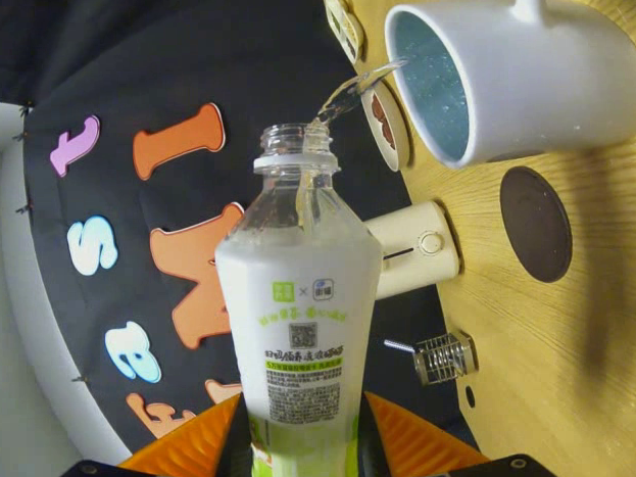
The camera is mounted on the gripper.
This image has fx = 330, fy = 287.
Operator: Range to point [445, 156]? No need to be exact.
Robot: Around 4 in.
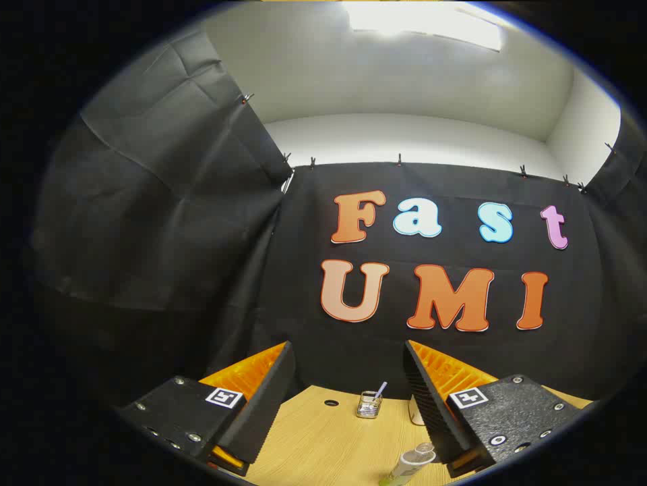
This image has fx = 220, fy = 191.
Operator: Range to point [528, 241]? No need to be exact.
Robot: Around 27 in.
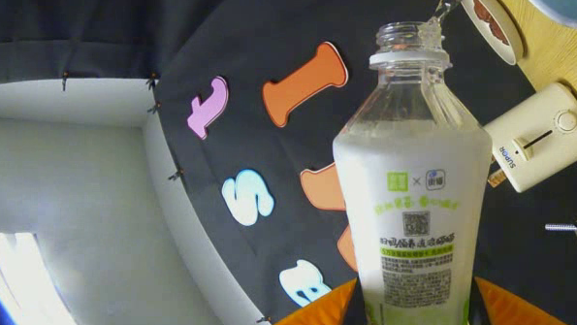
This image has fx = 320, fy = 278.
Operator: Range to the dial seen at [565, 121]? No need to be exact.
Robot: Around 10 in.
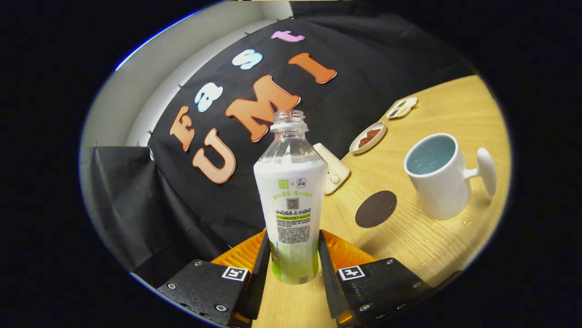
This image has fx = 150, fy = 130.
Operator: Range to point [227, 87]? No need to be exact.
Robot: Around 28 in.
